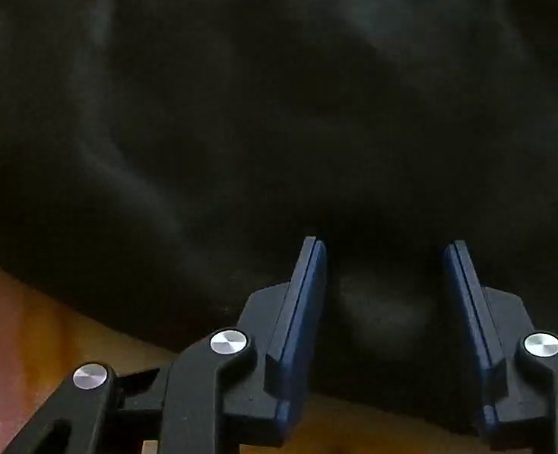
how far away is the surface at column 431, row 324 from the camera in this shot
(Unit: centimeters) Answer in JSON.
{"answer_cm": 11.1}
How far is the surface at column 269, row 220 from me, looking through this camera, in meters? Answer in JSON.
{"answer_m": 0.132}
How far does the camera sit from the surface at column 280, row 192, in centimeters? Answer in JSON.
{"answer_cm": 13.2}
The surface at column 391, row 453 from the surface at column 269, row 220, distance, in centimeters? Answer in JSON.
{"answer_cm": 7.2}
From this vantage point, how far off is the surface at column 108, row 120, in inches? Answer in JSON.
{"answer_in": 6.0}
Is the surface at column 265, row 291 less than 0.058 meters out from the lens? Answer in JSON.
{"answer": false}
